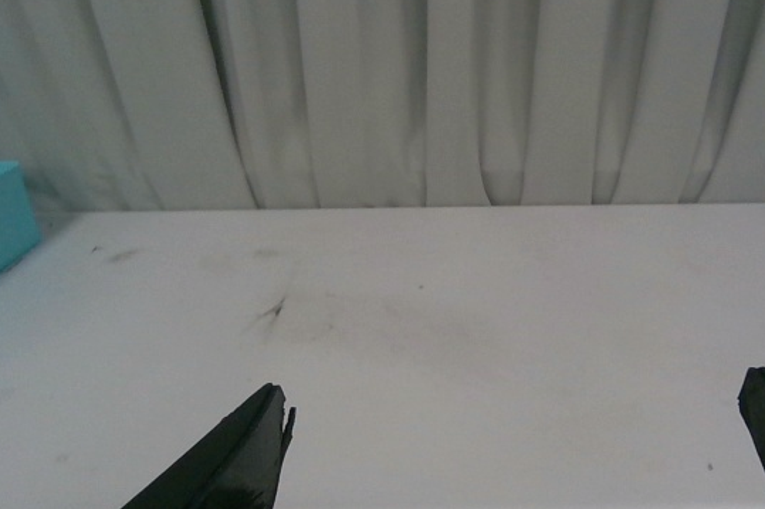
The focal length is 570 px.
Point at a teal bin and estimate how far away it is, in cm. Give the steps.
Pixel: (13, 226)
Opposite edges: (14, 162), (14, 263)
Span in the image = 263 - 162 = 101 px
Actual span ~ 11.0 cm
Distance from the camera = focal length * actual span / span in the image = 570 * 11.0 / 101 = 62.1 cm
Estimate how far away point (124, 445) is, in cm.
41.2
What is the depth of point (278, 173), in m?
0.672
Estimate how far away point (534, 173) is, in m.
0.668
